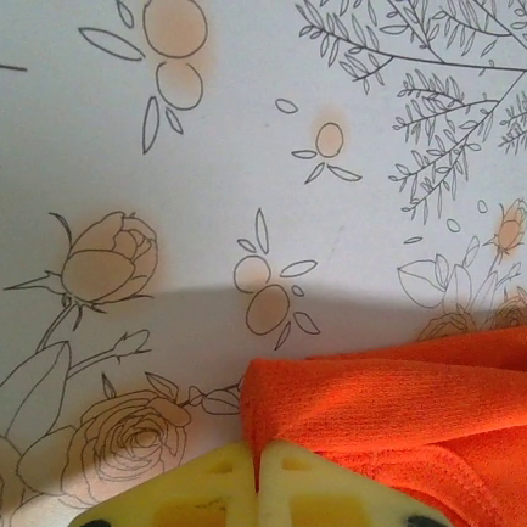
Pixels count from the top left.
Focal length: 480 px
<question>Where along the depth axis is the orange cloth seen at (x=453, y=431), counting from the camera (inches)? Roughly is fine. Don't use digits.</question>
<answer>Five inches.</answer>
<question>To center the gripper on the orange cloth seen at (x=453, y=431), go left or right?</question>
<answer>Right.</answer>
